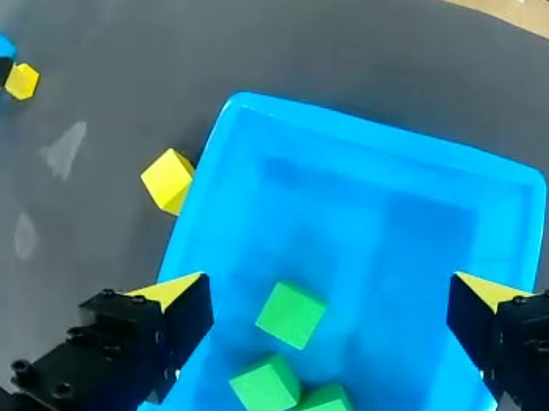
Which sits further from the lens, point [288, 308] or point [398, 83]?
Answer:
point [398, 83]
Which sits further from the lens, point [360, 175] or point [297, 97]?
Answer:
point [297, 97]
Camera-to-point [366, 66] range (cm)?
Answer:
22.8 centimeters
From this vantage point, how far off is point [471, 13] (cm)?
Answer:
21.6 centimeters
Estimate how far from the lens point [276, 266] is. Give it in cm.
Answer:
21.1 centimeters
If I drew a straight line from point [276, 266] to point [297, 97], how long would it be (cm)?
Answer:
12.2 centimeters
